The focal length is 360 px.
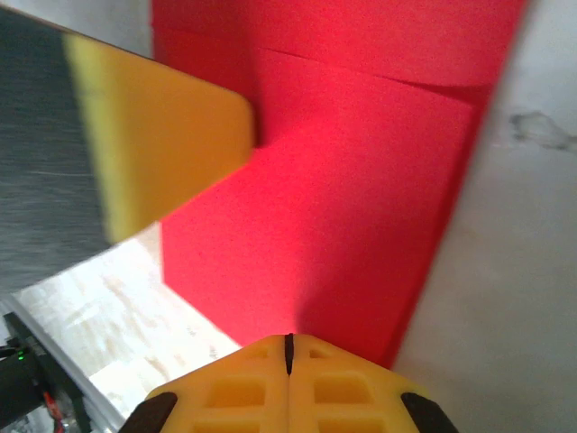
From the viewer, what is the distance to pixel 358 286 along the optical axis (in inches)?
3.29

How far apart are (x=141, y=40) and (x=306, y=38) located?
64 millimetres

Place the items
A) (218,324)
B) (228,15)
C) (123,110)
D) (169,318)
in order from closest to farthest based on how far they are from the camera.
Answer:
(123,110), (228,15), (218,324), (169,318)

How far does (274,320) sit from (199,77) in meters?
0.07

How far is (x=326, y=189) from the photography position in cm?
8.1

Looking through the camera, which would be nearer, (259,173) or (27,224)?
(27,224)

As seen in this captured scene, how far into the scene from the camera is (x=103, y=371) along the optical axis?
0.814 ft

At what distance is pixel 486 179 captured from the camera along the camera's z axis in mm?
60

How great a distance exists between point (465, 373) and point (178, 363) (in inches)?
5.06

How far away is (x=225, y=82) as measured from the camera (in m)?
0.09

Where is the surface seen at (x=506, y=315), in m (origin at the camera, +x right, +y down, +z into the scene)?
(0.040, 0.017, 0.064)

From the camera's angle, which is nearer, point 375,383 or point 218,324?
point 375,383

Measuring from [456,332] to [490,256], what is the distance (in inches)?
0.72

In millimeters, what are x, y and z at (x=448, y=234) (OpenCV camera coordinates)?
(30, 3, 67)

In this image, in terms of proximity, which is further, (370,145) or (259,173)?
(259,173)

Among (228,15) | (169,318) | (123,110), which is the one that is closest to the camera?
(123,110)

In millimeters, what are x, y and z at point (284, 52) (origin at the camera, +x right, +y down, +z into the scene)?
(-1, -37, 77)

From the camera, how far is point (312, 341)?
85mm

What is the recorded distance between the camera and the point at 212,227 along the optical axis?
11.4 cm

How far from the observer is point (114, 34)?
11.7 cm

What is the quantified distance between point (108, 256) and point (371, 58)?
162mm

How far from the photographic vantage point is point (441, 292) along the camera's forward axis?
0.07m
